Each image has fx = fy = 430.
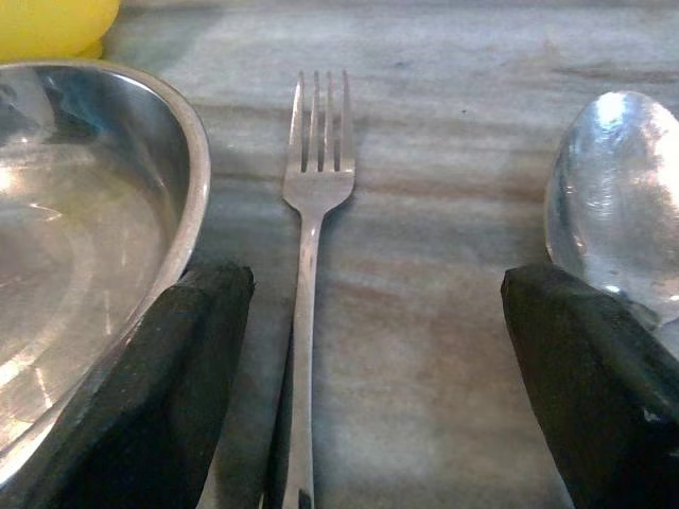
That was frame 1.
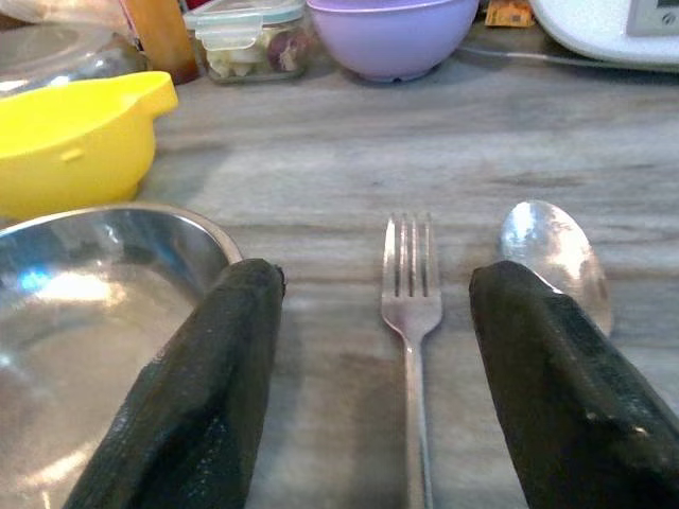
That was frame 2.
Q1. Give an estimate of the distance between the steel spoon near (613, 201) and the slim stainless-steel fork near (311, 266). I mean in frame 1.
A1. 80 mm

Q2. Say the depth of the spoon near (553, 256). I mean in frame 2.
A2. 162 mm

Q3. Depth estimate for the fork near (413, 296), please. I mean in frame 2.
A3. 168 mm

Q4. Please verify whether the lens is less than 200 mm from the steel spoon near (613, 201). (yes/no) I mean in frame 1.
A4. yes

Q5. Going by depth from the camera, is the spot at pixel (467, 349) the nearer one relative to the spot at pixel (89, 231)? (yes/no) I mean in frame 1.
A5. yes

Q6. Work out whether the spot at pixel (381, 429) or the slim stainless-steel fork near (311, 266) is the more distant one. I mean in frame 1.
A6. the slim stainless-steel fork near (311, 266)

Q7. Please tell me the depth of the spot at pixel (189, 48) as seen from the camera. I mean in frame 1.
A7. 203 mm

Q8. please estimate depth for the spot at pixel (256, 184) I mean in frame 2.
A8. 253 mm

